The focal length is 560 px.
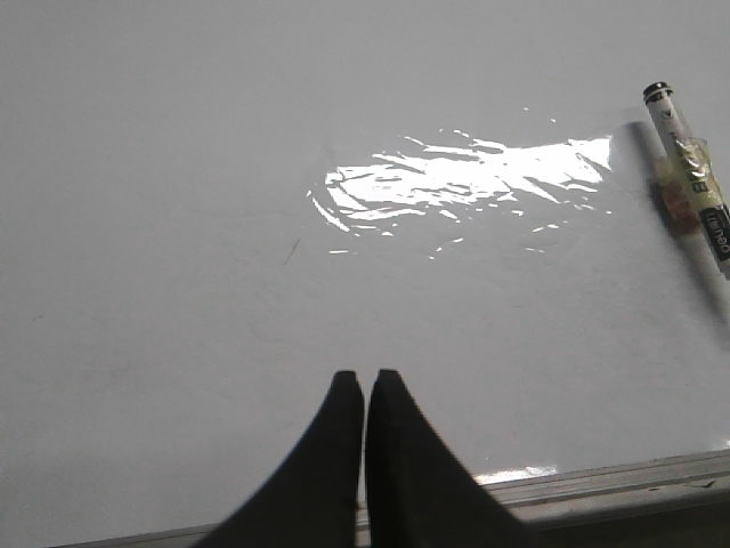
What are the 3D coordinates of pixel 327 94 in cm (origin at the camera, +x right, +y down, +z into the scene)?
(-2.2, -9.3, 33.4)

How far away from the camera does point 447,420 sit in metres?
0.268

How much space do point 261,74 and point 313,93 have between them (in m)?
0.033

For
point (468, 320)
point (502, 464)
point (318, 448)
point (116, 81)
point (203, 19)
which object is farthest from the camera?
point (203, 19)

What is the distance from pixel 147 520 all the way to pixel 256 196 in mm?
161

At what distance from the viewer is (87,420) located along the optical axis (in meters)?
0.257

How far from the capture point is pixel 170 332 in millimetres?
274

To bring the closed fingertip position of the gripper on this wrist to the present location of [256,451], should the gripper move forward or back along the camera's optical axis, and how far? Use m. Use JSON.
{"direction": "forward", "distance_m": 0.141}

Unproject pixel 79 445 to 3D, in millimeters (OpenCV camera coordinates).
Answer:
(-127, 87, 253)

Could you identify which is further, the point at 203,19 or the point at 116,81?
the point at 203,19

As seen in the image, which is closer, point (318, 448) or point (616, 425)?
point (318, 448)

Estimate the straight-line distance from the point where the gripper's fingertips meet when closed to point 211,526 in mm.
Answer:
168

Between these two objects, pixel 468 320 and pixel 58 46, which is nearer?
pixel 468 320

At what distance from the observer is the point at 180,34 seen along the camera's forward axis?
34.5 cm

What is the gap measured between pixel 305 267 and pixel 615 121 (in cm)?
20.5

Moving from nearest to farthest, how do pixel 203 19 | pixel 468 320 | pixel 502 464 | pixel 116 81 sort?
pixel 502 464
pixel 468 320
pixel 116 81
pixel 203 19

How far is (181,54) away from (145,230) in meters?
0.116

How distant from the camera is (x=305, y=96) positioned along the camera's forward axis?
333 millimetres

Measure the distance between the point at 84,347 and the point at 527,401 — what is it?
21.3 centimetres

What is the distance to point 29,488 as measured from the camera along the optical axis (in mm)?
245

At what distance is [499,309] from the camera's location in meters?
0.290

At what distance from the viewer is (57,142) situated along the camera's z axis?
310 mm

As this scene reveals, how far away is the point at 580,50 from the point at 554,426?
0.756 ft

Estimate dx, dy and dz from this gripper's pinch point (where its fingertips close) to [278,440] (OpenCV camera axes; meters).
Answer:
(-0.040, 0.054, 0.143)

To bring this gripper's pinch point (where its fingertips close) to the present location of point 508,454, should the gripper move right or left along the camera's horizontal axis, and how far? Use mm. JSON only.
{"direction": "right", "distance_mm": 67}

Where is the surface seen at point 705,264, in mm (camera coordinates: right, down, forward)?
(183, 7, 306)

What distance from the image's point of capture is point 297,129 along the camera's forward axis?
0.324 metres
